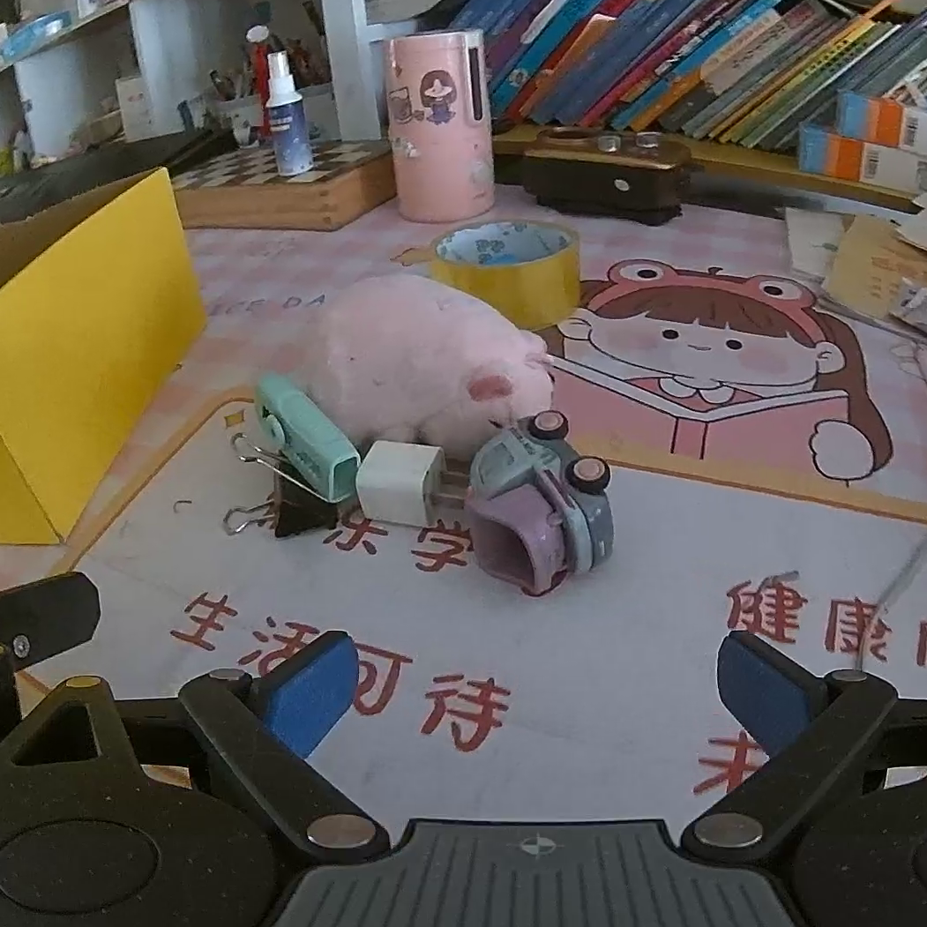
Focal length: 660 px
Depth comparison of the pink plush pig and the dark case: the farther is the dark case.
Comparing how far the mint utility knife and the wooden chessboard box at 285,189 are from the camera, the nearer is the mint utility knife.
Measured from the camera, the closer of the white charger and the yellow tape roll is the white charger.
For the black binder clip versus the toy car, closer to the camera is the toy car.
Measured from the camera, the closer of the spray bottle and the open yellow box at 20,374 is the open yellow box.
